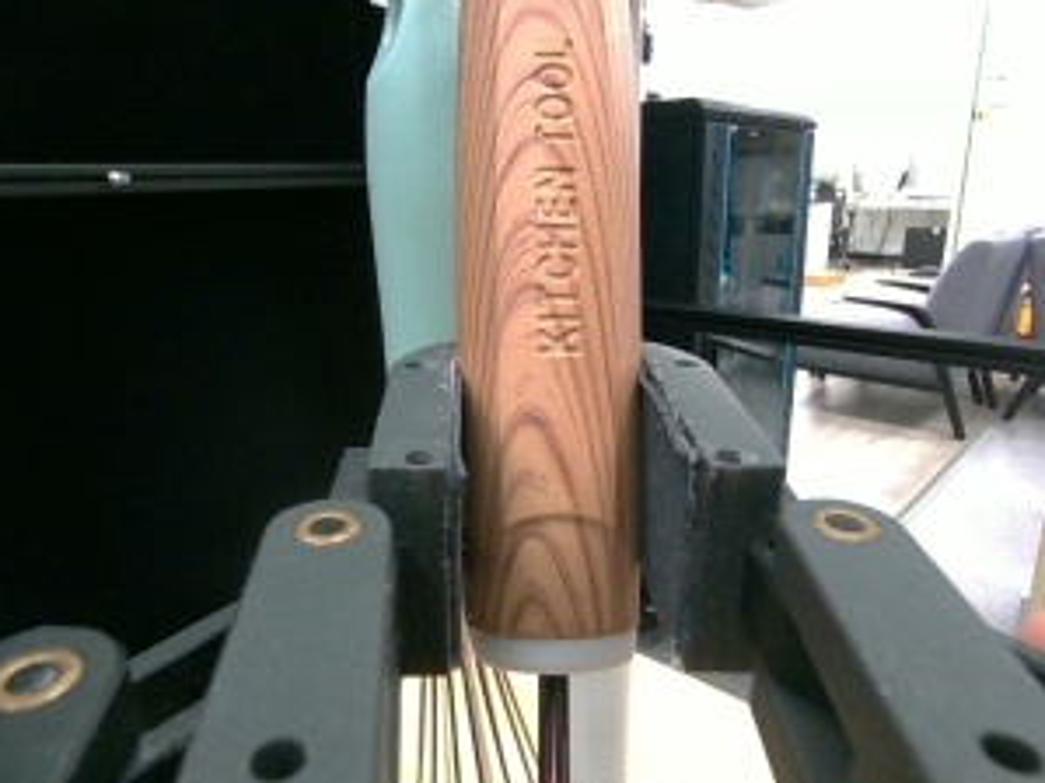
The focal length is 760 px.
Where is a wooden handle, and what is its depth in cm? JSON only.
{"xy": [546, 99], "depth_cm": 9.5}
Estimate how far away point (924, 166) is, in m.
4.262
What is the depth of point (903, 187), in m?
4.351
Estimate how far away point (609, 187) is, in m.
0.096
